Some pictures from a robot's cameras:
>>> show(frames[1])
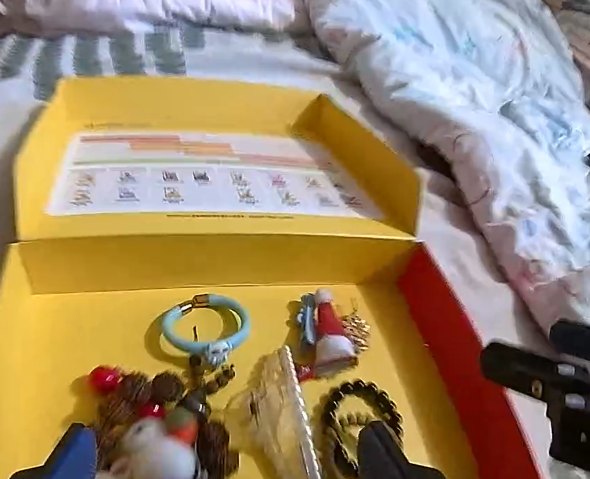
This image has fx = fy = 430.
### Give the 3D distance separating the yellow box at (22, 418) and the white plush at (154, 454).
0.103 m

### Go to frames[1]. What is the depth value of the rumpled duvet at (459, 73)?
0.885 m

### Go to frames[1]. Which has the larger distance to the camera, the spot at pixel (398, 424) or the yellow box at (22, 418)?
the spot at pixel (398, 424)

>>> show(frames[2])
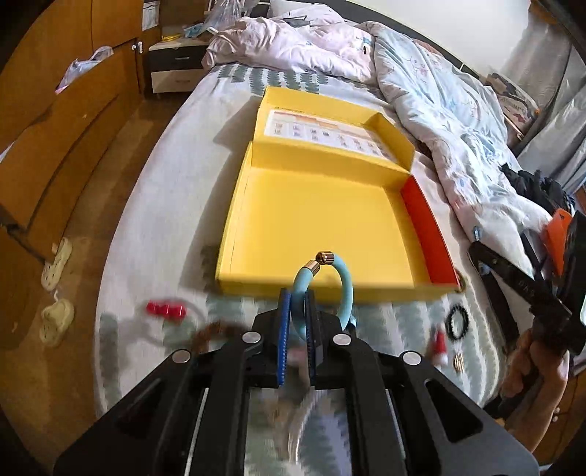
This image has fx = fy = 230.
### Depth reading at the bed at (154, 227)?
0.294 m

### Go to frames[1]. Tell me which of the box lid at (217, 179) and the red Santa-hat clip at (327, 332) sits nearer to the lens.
the red Santa-hat clip

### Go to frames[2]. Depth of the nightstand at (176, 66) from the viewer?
0.958 m

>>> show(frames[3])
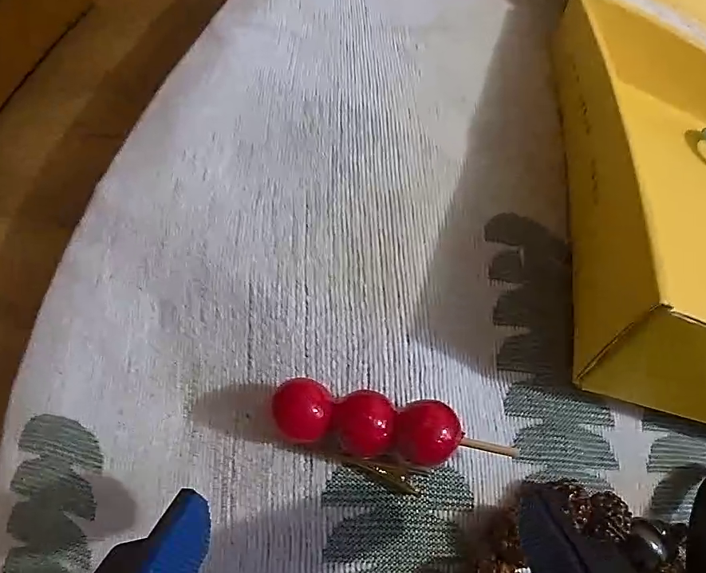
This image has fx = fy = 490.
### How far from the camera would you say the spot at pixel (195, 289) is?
0.174 m

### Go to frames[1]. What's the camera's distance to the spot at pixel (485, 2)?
1.152 m

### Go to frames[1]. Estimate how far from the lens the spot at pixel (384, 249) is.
0.361 m

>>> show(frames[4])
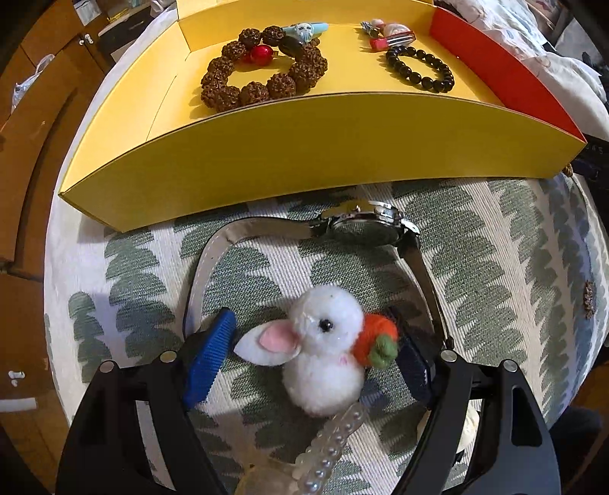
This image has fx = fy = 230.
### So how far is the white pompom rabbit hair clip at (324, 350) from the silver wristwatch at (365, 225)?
0.056 m

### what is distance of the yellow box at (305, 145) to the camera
0.080 m

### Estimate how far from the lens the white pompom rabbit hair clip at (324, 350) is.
0.080 m

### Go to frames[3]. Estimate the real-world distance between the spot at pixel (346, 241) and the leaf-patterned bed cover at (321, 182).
0.031 m

